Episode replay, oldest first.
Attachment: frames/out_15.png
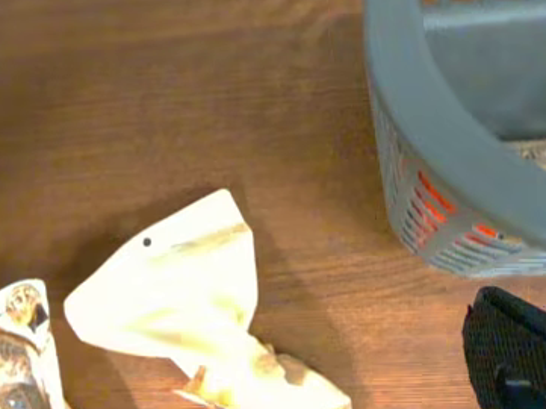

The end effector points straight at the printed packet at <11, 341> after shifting 6.3 in to the left and 8.4 in down.
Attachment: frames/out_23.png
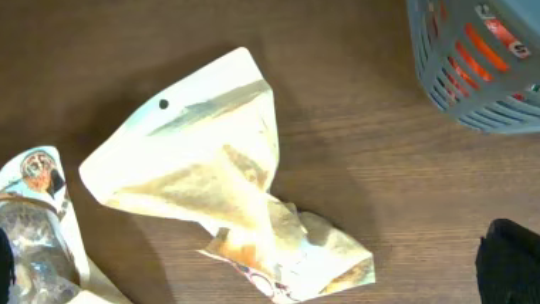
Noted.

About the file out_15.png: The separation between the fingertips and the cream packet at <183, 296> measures 11.1 in.
